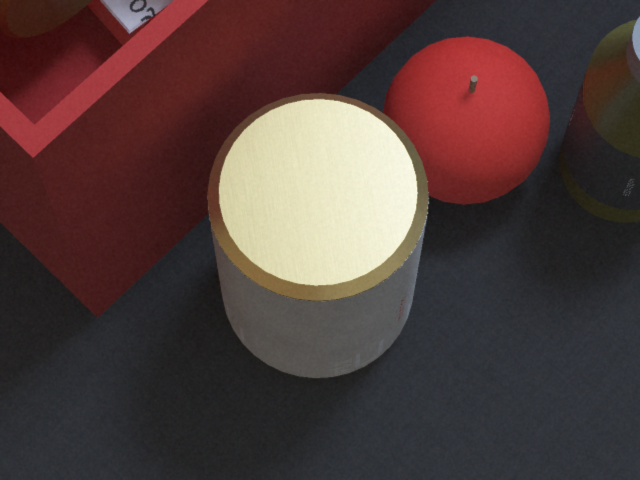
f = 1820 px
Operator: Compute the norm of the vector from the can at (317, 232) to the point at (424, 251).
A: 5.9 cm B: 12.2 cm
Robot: B
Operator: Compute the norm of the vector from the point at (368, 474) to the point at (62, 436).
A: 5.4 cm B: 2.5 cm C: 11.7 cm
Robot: C
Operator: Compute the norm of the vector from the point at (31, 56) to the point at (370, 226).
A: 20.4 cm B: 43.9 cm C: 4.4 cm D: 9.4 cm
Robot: A
